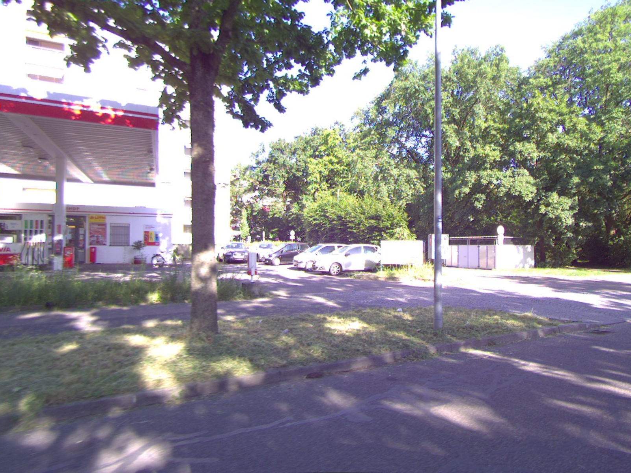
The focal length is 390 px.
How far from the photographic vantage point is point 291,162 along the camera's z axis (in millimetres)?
61253

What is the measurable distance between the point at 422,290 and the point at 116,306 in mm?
8574

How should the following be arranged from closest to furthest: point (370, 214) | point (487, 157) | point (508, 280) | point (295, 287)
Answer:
point (295, 287)
point (508, 280)
point (370, 214)
point (487, 157)

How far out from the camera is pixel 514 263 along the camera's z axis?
85.1 feet

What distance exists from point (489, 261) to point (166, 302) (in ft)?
73.5

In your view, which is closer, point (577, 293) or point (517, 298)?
point (517, 298)

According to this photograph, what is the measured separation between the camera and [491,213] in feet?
121

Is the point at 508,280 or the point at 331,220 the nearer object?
the point at 508,280

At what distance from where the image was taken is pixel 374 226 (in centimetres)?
2003

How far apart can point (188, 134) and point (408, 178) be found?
108 feet

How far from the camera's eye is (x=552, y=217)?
23608 mm

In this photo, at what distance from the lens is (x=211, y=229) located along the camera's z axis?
19.6 feet

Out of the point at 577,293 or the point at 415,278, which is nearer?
the point at 577,293

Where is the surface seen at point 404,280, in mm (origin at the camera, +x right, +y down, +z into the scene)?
(3586, 1685, 15301)

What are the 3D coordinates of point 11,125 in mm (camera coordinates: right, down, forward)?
(-9800, -3440, 13260)

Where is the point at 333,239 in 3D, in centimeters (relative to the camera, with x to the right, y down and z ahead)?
(115, 20, 2453)

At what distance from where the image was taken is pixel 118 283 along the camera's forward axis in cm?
1043

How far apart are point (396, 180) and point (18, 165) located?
27311 mm

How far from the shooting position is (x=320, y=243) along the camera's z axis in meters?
21.3

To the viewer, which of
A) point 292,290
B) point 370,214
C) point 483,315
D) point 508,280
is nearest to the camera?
point 483,315

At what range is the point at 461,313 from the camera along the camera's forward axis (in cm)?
795

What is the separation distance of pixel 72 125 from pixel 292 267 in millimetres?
11271

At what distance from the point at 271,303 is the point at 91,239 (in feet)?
56.8
